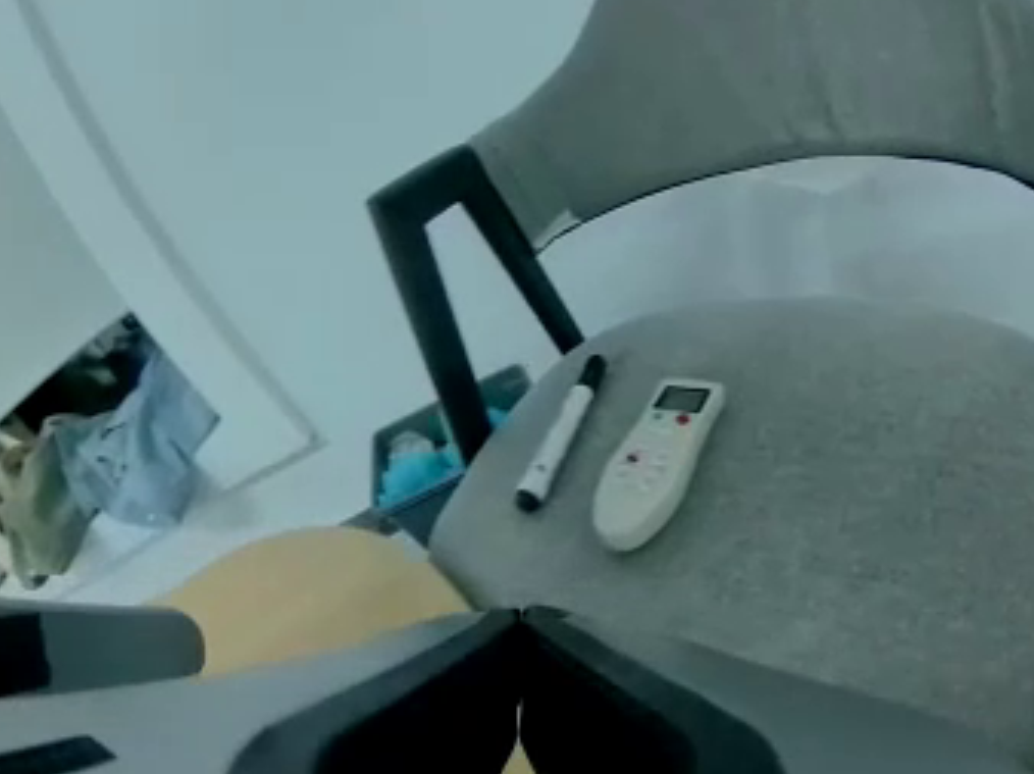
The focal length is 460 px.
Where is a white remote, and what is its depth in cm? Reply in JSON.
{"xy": [656, 454], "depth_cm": 25.0}
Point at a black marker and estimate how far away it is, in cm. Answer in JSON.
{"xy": [555, 435], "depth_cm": 30.4}
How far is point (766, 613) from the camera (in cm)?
18.1
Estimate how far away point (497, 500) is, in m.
0.30
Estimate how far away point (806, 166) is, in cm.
63.0
